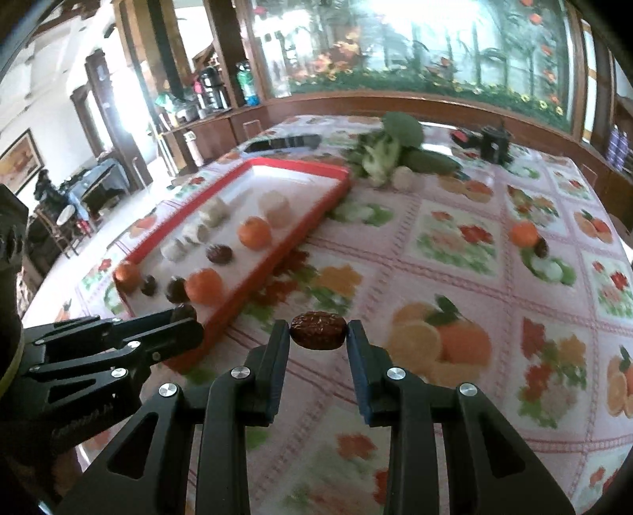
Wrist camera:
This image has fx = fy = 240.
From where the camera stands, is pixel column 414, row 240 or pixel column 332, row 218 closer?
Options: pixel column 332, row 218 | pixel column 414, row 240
pixel column 414, row 240
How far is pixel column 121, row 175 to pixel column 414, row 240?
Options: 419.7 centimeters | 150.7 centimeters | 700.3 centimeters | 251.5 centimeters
419.7 centimeters
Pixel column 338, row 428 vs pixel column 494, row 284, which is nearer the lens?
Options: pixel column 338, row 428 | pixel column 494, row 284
pixel column 338, row 428
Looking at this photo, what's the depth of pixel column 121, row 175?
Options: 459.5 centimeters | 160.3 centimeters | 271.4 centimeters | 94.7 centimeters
271.4 centimeters
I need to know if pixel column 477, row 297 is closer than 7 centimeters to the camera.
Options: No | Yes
No
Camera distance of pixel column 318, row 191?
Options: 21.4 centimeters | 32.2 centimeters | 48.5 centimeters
32.2 centimeters
